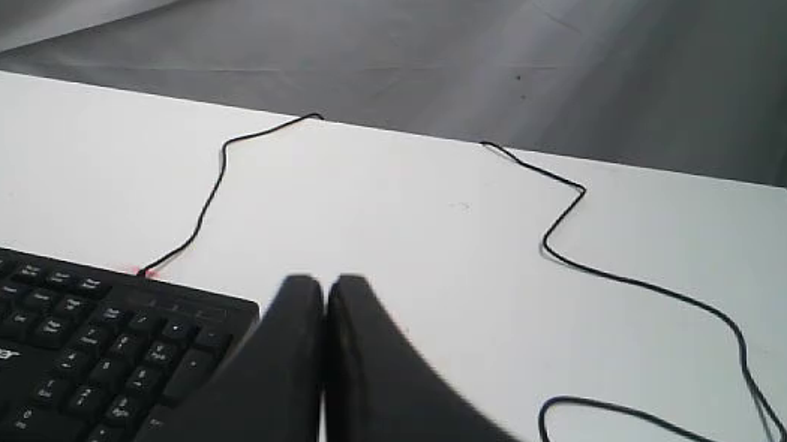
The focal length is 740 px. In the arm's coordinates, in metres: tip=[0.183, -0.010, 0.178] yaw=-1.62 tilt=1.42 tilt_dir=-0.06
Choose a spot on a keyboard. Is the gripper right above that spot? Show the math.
Keyboard: at (2, 369)
Going straight down, the gripper lands: below the image
Offset right in the image ≈ -0.142 m
Offset up in the image ≈ 0.182 m
Image right, in the arm's axes = (cos(yaw), sin(yaw)) = (cos(-1.62), sin(-1.62)) = (-0.049, -0.999)
Image up, in the arm's axes = (-sin(yaw), cos(yaw)) = (0.999, -0.049)
Move = offset right × image right + offset up × image up = -0.142 × (-0.049, -0.999) + 0.182 × (0.999, -0.049) = (0.189, 0.133) m
Target = tip + move = (0.183, -0.010) + (0.189, 0.133) = (0.372, 0.123) m
Distance to move = √(0.189² + 0.133²) = 0.231 m
Lined up (within 0.02 m)? 0.231 ≥ 0.02, so no
